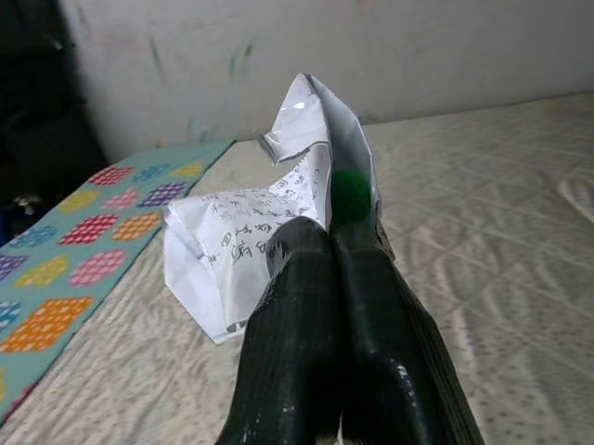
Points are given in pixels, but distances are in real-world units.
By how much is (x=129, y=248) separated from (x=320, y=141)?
88.4cm

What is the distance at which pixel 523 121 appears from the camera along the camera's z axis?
1.031 meters

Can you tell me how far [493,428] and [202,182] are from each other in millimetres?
945

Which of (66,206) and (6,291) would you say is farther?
(66,206)

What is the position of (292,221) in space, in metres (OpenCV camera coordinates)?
(-0.001, 0.000, 0.105)

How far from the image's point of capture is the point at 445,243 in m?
0.673

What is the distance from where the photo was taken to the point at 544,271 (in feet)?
1.881

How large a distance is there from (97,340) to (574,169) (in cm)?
99.8

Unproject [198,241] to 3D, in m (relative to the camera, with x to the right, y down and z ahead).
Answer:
(-0.035, 0.007, 0.131)

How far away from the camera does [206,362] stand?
0.557 metres

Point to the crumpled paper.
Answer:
(270,223)

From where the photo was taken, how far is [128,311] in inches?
27.53

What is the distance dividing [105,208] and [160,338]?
641 millimetres

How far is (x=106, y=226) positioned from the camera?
1.009 m

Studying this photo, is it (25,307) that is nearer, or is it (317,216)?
(317,216)

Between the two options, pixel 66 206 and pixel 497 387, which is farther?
pixel 66 206

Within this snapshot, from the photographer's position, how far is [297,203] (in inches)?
5.11

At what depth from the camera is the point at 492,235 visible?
666mm
